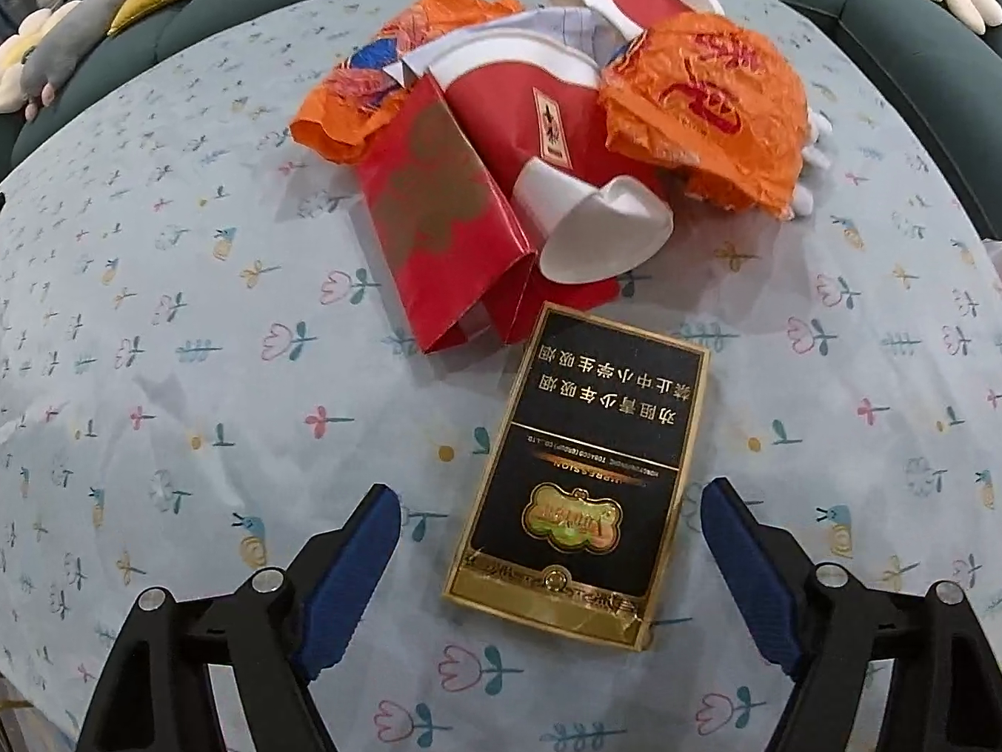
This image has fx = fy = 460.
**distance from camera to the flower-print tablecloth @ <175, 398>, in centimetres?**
About 13.5 centimetres

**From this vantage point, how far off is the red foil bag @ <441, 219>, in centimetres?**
About 12.7 centimetres

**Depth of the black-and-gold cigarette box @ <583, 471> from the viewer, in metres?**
About 0.119 metres

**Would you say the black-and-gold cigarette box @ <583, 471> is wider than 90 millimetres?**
No

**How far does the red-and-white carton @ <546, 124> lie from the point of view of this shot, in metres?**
About 0.127 metres

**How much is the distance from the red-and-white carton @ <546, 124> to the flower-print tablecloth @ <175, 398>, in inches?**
About 6.7 inches

